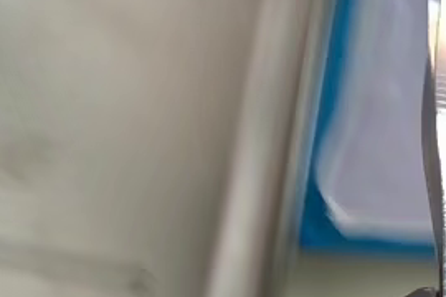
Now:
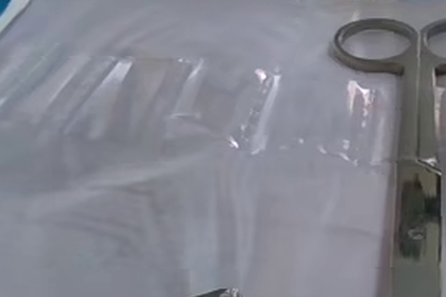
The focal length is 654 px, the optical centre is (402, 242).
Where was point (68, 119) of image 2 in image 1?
hidden
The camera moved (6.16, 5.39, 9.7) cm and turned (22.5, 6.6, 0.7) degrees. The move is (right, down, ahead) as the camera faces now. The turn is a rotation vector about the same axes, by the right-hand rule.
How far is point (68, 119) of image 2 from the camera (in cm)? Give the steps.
In image 1: hidden, so can't triangulate
Estimated depth ≈ 15.2 cm
